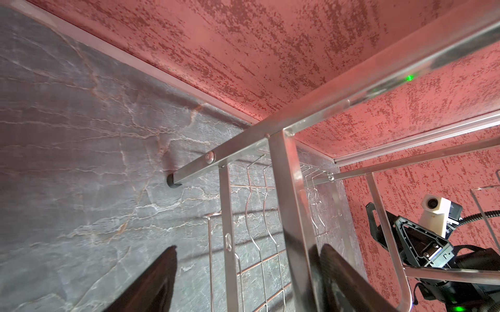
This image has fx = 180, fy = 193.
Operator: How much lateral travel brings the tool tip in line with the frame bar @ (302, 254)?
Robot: It's 2.5 cm to the right.
